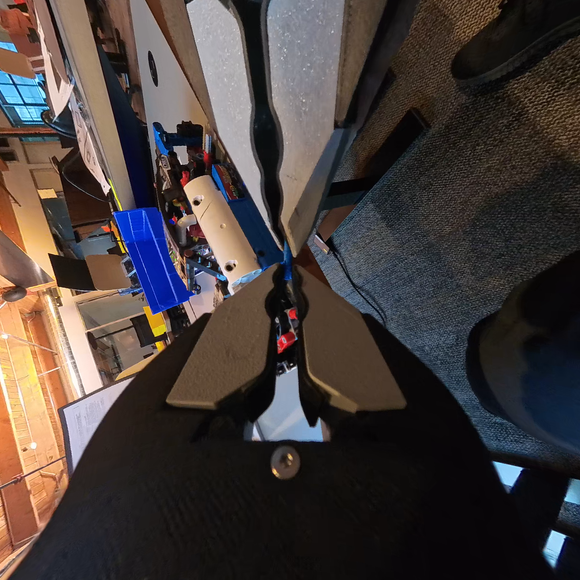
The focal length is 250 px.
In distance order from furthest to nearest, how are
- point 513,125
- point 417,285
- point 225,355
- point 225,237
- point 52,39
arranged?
point 417,285 → point 513,125 → point 52,39 → point 225,237 → point 225,355

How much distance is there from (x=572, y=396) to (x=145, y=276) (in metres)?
0.849

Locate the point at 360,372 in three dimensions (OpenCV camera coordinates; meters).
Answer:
(0.020, 0.024, 0.073)

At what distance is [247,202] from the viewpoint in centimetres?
20.5

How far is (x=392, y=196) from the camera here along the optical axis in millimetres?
834

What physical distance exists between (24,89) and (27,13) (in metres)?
3.501

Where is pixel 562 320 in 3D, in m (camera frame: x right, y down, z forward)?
(0.197, 0.022, 0.180)

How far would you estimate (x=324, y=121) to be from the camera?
8.4cm

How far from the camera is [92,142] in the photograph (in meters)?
0.519

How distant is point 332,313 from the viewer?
0.312 ft

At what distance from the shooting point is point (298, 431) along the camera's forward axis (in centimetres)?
30.5

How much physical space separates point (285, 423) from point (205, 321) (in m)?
0.304

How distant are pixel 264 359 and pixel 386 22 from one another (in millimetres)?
100

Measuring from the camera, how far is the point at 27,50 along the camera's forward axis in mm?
2365

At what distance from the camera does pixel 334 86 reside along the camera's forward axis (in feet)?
0.254

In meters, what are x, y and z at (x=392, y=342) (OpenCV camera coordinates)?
(0.034, 0.018, 0.083)

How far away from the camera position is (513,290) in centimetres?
23.4

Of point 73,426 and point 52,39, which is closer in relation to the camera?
point 52,39

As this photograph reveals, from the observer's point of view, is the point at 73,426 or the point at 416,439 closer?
the point at 416,439

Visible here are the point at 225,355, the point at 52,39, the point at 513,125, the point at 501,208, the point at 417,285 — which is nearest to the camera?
the point at 225,355

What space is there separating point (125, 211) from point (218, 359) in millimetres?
535

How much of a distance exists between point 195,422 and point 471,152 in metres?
0.830
